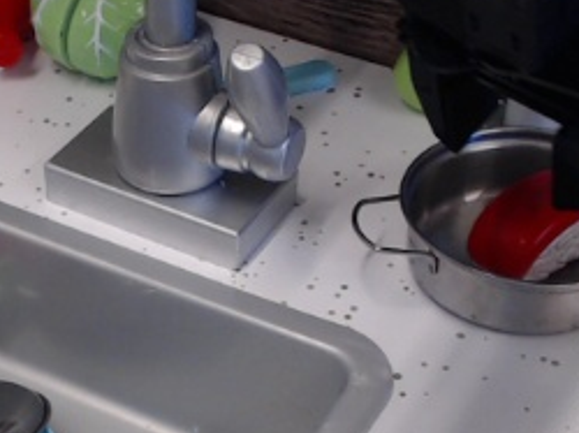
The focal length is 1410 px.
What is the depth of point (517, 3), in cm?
42.8
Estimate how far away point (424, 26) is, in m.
0.49
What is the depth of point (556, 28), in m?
0.45
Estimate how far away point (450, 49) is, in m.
0.49
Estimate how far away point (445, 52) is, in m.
0.49
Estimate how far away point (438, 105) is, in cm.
50.5
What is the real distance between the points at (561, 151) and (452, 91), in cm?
5.3
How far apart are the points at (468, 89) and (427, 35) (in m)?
0.03
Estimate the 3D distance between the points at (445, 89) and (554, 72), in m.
0.05
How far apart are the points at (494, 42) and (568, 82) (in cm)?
2.7
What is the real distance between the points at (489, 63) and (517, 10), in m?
0.03
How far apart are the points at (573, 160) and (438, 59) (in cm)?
6.0
